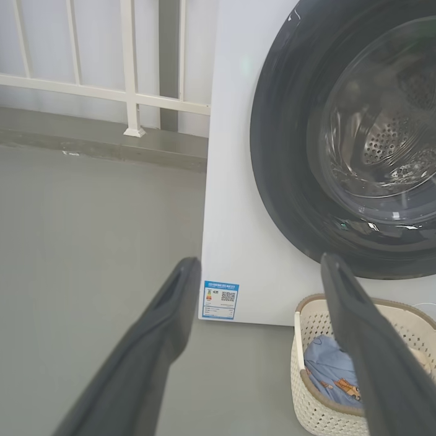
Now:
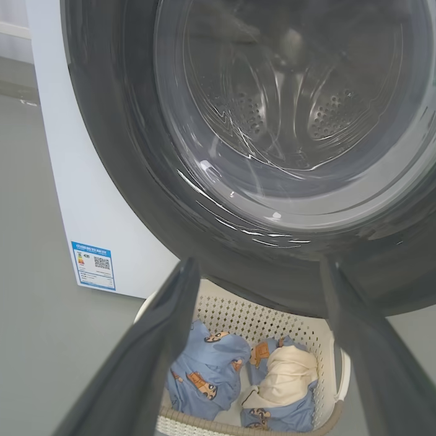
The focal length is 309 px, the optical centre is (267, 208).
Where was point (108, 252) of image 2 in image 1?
[236, 286]
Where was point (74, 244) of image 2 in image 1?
[206, 283]
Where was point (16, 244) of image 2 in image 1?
[125, 290]
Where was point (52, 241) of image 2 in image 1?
[154, 282]
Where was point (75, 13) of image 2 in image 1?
[269, 100]
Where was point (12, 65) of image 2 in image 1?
[46, 118]
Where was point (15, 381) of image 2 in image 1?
[181, 413]
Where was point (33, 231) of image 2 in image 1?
[134, 276]
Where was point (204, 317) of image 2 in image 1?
[317, 333]
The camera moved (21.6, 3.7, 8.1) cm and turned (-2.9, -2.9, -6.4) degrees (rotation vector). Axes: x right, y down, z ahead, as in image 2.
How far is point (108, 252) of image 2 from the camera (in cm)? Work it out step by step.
In image 1: (236, 286)
Lens distortion: small
Corrected for the turn = (236, 286) rotated by (2.9, 2.9, 6.4) degrees = (244, 266)
Shift in x = 244 - 108 = 136 px
Pixels from centre = 244 - 267 = -23 px
Depth = (focal length * move right - pixels from centre * move ahead) / shift = (309 * 21.6 - (-23) * 8.1) / 136 = (6674.4 - (-186.3)) / 136 = 6860.7 / 136 = 50.4 cm
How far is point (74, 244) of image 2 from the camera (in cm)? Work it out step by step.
In image 1: (206, 283)
Lens distortion: small
Corrected for the turn = (206, 283) rotated by (2.9, 2.9, 6.4) degrees = (216, 260)
Shift in x = 216 - 74 = 142 px
Pixels from centre = 216 - 267 = -51 px
Depth = (focal length * move right - pixels from centre * move ahead) / shift = (309 * 21.6 - (-51) * 8.1) / 142 = (6674.4 - (-413.1)) / 142 = 7087.5 / 142 = 49.9 cm
